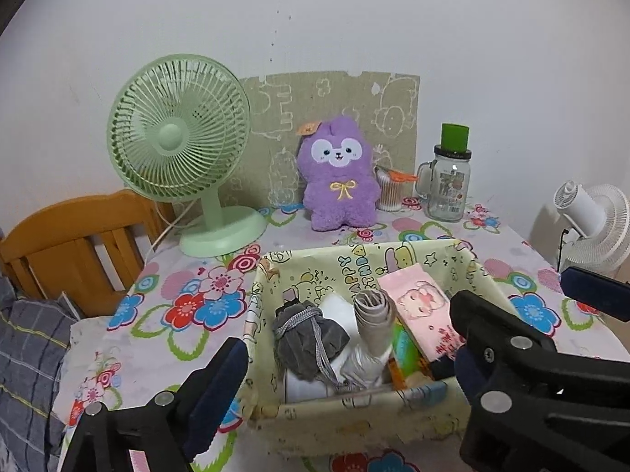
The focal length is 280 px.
Question: Can the hand, opened 300 millimetres, get around the purple plush toy at <335, 156>?
Options: No | Yes
Answer: Yes

Question: Of the two, the fabric box at <345, 423> and the purple plush toy at <335, 156>, which is closest to the camera?
Options: the purple plush toy | the fabric box
Answer: the fabric box

Question: Need depth of the green desk fan at <178, 129> from the camera.
Options: 982 millimetres | 1855 millimetres | 520 millimetres | 275 millimetres
Answer: 275 millimetres

Question: what is distance between the fabric box at <345, 423> and the purple plush toy at <335, 156>
Options: 218 millimetres | 435 millimetres
Answer: 435 millimetres

